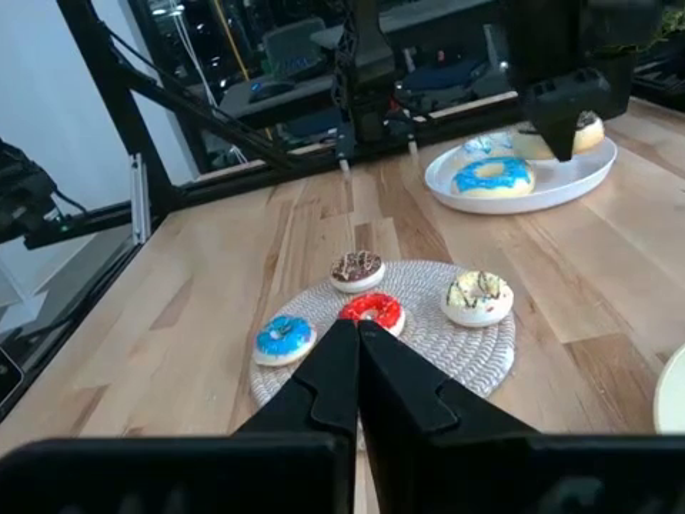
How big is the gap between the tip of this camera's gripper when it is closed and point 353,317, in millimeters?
222

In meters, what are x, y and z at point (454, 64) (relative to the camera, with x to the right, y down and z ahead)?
(0.635, -1.095, 2.681)

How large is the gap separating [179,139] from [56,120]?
739mm

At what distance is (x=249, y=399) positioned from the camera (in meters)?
0.325

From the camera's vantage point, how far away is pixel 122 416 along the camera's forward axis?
342mm

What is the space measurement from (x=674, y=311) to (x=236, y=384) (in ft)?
0.959

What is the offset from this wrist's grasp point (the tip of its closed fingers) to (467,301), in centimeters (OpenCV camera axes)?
(8.0, 1.2, 21.2)

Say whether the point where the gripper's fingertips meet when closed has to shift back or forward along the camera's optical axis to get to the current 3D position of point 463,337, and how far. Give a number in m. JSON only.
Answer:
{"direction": "forward", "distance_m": 0.207}

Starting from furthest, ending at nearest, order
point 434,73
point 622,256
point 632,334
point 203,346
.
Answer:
point 434,73 > point 203,346 > point 622,256 > point 632,334

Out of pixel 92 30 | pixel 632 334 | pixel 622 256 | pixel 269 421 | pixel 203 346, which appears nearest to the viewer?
pixel 269 421

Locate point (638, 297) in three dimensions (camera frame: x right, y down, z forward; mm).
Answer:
(192, 27, 311)

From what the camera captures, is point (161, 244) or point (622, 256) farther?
point (161, 244)

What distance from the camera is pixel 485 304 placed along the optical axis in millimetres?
316

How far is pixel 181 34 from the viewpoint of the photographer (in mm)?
3267

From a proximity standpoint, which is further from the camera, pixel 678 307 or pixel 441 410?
pixel 678 307

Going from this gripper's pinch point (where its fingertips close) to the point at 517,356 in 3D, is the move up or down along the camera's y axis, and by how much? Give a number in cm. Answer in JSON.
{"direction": "down", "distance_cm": 4.3}

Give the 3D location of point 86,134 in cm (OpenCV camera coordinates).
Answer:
(-168.0, -79.9, 293.4)

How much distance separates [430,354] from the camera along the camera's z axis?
1.019 ft

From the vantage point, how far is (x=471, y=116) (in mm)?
732

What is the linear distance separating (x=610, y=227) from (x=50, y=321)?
0.571 metres

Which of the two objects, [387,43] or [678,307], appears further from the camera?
[387,43]

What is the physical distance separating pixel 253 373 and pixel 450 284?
0.158 metres

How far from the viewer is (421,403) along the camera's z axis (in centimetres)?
6.7

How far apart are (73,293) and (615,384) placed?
1.888 ft

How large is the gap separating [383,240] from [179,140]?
284.5 cm

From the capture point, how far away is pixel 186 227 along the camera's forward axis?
0.678m

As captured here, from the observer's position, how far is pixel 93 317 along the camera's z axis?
50.8 centimetres
